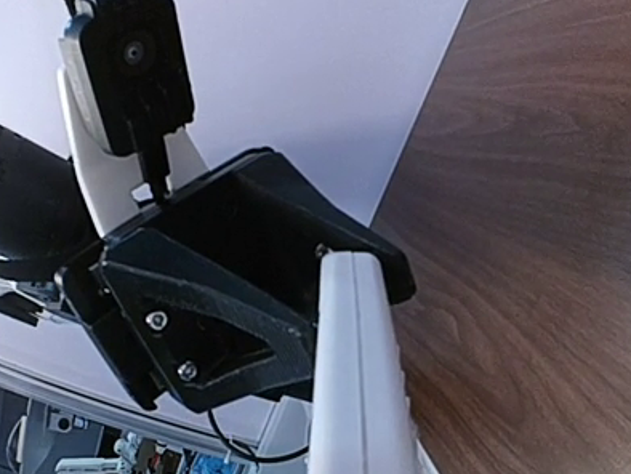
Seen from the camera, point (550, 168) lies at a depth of 14.7 in.
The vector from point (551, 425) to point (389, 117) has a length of 20.7 in.
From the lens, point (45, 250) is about 9.0 in away.
